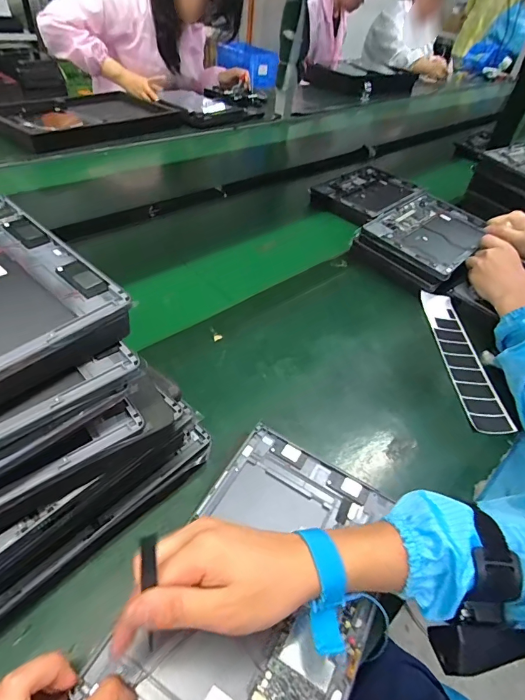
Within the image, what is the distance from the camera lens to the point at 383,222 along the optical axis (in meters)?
0.716

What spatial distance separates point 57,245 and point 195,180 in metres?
1.290

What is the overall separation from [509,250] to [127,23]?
45.95 inches

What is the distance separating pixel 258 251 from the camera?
74.5 cm

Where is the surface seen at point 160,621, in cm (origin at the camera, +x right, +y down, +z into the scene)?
(-5.8, 15.3, 22.7)

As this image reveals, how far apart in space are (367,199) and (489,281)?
359 millimetres

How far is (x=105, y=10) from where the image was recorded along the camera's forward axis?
3.518 feet

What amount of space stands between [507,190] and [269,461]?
70.1 centimetres

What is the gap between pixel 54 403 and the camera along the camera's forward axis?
251 millimetres

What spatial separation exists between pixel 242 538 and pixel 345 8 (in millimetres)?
1938

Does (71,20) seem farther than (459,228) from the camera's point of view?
Yes

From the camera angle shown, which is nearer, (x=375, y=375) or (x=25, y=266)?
(x=25, y=266)

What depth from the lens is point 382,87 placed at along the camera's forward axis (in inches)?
66.45

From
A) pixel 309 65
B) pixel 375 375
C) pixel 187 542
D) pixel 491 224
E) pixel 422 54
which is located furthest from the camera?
pixel 422 54

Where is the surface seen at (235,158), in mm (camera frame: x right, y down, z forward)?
(-91, -657, 1380)

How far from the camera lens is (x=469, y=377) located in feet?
1.828

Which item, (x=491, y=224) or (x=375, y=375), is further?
(x=491, y=224)

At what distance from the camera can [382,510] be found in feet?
1.256

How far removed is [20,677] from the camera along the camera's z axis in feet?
0.779

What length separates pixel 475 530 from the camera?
29.6 cm

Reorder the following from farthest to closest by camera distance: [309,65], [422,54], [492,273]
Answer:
1. [422,54]
2. [309,65]
3. [492,273]

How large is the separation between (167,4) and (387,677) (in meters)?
1.535

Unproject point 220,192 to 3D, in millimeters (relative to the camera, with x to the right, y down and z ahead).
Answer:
(-88, -335, 856)
